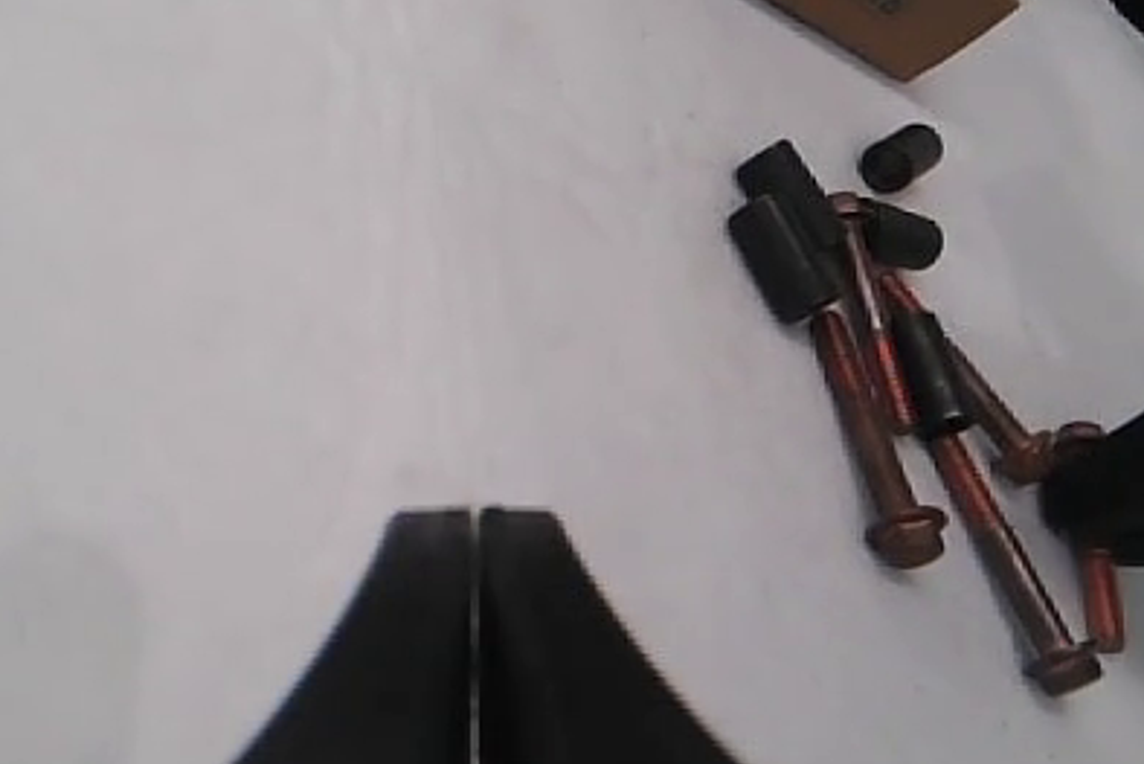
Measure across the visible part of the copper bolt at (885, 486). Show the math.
Actual span: about 6.6 cm
Edge pixels: (813, 343), (924, 564)
Span in the image = sqrt((924 - 813)^2 + (564 - 343)^2) = 247 px
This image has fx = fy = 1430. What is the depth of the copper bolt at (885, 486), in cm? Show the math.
Depth = focal length * actual span / span in the image = 1430 * 6.6 / 247 = 38.2 cm
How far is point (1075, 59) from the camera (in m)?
0.69
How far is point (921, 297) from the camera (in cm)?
44.9
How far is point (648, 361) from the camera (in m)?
0.34
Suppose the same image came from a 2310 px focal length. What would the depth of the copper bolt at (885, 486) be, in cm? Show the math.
Depth = focal length * actual span / span in the image = 2310 * 6.6 / 247 = 61.7 cm
